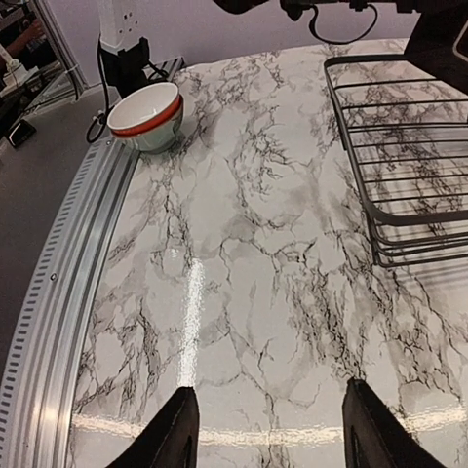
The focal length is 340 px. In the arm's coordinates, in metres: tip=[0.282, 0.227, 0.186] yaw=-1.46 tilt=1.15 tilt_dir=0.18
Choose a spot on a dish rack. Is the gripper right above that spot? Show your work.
Dish rack: pixel (441, 200)
Going straight down, the gripper lands at: (302, 437)
Offset right in the picture ≈ 0.174 m
Offset up in the picture ≈ 0.223 m
Picture right, in the arm's axes = (cos(yaw), sin(yaw)) = (cos(-1.46), sin(-1.46)) = (0.111, -0.994)
Picture up, in the arm's axes = (-sin(yaw), cos(yaw)) = (0.994, 0.111)
Move = offset right * picture right + offset up * picture up = 0.174 * (0.111, -0.994) + 0.223 * (0.994, 0.111) = (0.241, -0.148) m
Goal = tip + move = (0.282, 0.227) + (0.241, -0.148) = (0.523, 0.079) m
Length of the move = sqrt(0.241^2 + (-0.148)^2) = 0.283 m
Lined up (within 0.02 m)? 0.283 >= 0.02, so no
